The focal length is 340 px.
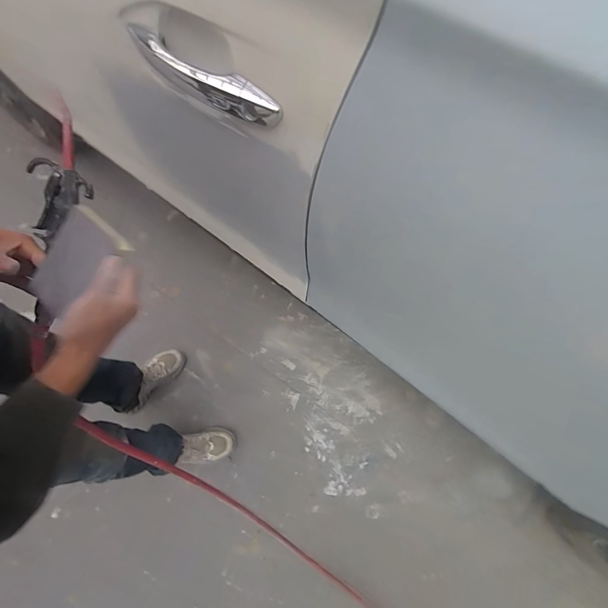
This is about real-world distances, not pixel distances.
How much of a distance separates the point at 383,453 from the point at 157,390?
0.79 metres

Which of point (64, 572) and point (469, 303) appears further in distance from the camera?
point (64, 572)

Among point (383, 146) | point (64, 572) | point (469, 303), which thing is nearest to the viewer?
point (383, 146)

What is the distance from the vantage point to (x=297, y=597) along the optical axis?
976mm

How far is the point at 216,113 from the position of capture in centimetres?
41.5

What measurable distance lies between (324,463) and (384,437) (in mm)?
215

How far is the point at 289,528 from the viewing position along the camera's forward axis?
106.2 centimetres

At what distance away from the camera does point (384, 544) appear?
1055 mm

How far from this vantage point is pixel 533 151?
0.26 meters

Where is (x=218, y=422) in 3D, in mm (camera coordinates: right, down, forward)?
(-285, 397, 1139)

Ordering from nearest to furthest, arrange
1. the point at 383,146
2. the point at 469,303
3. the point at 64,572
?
the point at 383,146 < the point at 469,303 < the point at 64,572

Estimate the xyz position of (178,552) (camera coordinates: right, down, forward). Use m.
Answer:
(-0.381, 0.756, 1.035)

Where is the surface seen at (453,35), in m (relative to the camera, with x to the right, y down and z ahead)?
(0.097, -0.175, 0.222)

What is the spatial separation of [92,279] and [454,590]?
1284 mm

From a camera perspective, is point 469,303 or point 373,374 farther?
point 373,374

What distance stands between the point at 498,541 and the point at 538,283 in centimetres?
106.9

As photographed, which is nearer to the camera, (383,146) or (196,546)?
(383,146)

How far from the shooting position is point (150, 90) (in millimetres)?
477

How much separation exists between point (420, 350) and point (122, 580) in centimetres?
109.3

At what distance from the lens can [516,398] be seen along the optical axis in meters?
0.54

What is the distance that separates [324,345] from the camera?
4.053 feet

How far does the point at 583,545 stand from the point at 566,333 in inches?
34.08

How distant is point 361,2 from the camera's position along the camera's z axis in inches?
9.50
